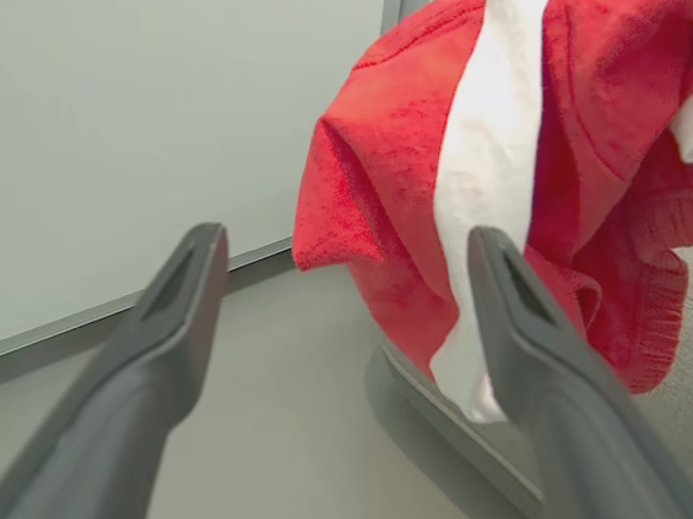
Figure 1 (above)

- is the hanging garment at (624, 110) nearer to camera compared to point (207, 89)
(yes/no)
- Yes.
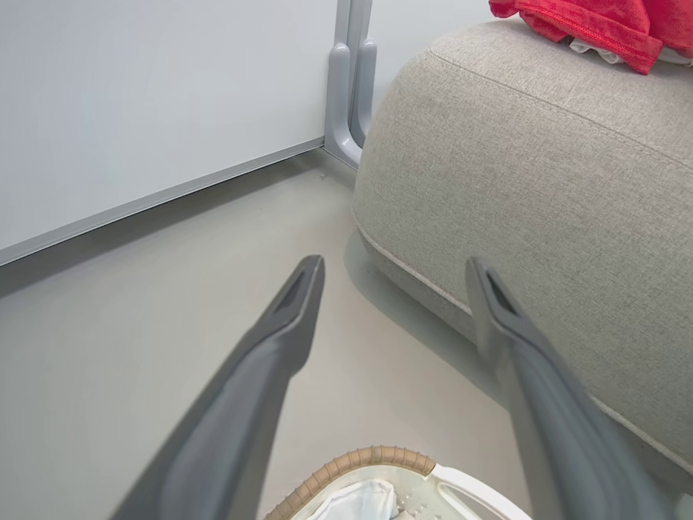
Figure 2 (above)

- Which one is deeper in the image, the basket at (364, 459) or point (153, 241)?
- Point (153, 241).
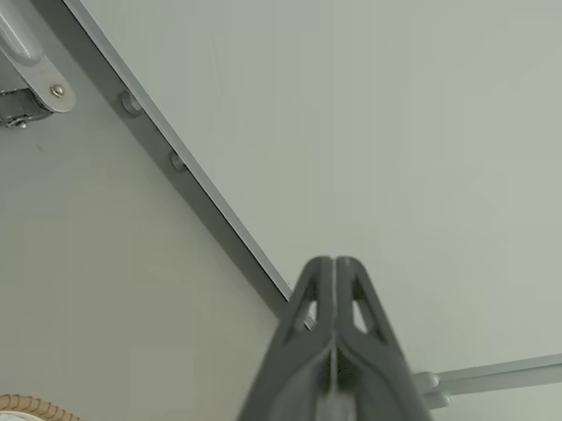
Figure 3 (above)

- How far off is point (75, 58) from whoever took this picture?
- About 69.0 centimeters.
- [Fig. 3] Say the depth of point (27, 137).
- About 58.8 centimeters.
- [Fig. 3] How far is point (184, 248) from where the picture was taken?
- About 75.2 centimeters.
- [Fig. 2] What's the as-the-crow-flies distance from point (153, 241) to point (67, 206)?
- About 12.5 centimeters.
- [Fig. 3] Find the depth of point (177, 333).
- About 68.1 centimeters.
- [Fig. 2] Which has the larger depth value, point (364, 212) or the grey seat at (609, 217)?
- Point (364, 212).
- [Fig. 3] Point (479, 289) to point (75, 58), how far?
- About 67.9 centimeters.
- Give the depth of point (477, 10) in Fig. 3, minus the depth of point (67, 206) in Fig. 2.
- 7.1 centimeters.
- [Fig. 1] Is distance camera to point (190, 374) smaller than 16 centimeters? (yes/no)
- Yes.
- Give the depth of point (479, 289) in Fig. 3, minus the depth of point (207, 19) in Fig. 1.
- 15.0 centimeters.
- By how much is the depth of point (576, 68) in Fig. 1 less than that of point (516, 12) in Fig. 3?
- 34.4 centimeters.
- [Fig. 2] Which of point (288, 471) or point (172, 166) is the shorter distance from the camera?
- Point (288, 471).
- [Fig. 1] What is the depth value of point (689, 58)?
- About 13.7 centimeters.
